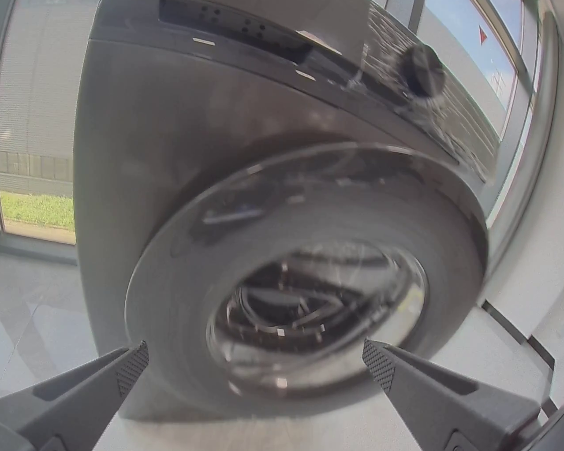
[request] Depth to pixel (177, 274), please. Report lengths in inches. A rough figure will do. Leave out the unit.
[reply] 7
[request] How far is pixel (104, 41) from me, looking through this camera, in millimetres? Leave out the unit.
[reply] 105
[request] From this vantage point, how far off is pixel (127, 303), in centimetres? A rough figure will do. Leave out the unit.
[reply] 18
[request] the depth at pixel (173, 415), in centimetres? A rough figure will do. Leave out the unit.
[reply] 38
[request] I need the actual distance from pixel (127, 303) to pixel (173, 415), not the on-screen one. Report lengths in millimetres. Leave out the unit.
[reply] 420
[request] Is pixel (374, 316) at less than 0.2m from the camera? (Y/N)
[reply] N
